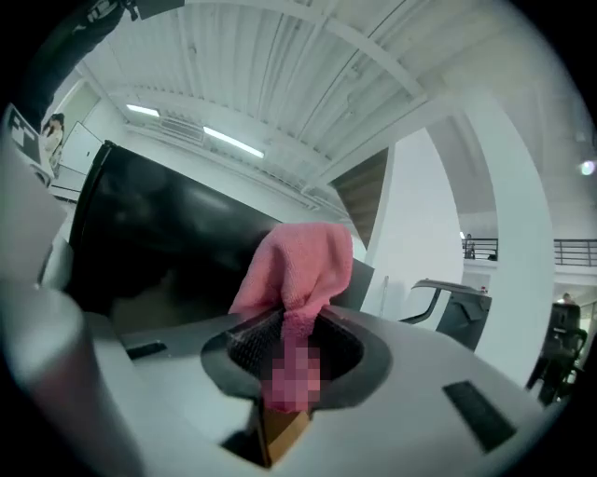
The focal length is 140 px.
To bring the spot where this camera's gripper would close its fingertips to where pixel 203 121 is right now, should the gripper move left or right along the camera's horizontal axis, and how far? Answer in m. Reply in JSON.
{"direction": "left", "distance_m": 1.758}

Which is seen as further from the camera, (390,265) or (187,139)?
(187,139)

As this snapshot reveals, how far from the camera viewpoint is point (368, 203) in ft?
7.482

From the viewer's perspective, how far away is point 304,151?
2.131 meters

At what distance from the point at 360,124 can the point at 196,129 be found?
9.842 ft

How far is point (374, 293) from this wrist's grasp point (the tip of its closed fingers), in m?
1.176

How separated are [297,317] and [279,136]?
2.545m

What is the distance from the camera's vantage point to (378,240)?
102.7cm

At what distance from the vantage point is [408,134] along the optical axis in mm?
1000

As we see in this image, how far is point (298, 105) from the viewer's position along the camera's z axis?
143.9 centimetres

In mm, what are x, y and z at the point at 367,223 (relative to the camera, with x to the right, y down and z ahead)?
(1387, -233, 2534)

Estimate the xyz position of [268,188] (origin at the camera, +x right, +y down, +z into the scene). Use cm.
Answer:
(-72.5, -122.1, 355.1)

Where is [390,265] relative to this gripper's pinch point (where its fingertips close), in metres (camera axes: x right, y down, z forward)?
(0.819, 0.212, 0.959)

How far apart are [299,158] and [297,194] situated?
97.5 cm

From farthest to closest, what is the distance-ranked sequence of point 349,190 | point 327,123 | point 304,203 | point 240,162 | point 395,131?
point 304,203, point 240,162, point 349,190, point 327,123, point 395,131

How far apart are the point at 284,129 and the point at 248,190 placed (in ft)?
6.214

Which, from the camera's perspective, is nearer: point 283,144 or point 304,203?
point 283,144

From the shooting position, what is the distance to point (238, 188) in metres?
3.327

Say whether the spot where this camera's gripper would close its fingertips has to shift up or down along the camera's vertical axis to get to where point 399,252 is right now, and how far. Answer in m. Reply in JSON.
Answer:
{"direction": "down", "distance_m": 0.110}

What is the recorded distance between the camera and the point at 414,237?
1.212 meters

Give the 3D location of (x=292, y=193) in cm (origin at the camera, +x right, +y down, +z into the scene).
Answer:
(-8.5, -102.6, 336.0)

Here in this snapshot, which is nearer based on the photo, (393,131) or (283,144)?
(393,131)

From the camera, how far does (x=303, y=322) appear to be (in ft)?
0.292

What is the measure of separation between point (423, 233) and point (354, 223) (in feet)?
5.065

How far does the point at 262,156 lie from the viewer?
2.228 metres

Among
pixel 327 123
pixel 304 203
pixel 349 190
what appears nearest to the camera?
pixel 327 123

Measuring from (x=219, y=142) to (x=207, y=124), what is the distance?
0.619m
